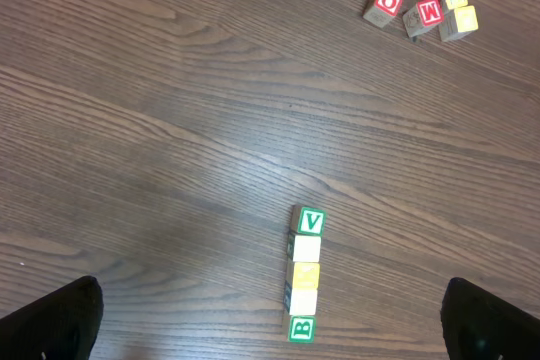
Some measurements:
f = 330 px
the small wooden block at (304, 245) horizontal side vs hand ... Right
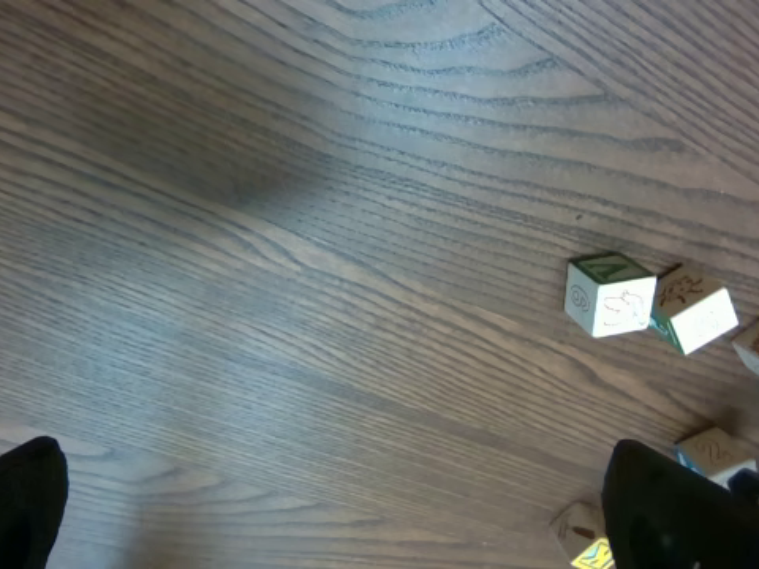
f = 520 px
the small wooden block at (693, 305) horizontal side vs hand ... Right
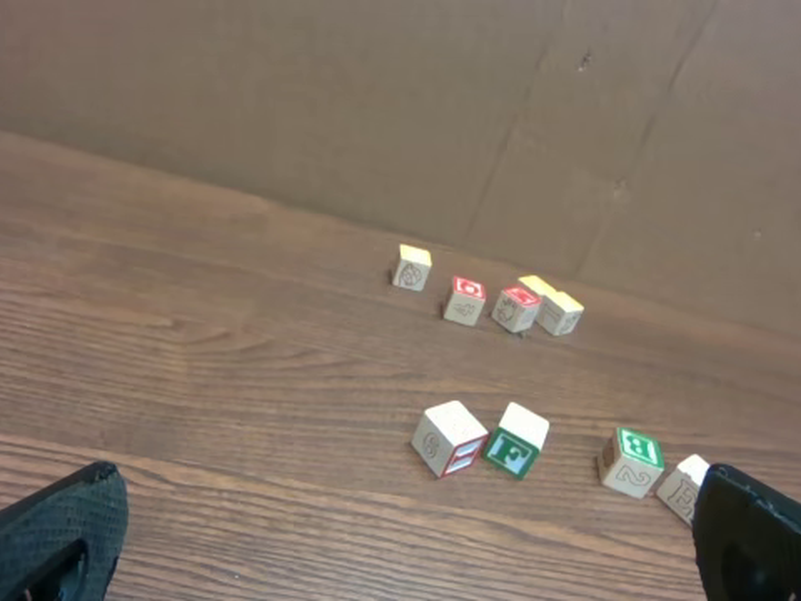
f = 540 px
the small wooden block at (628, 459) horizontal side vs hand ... Right
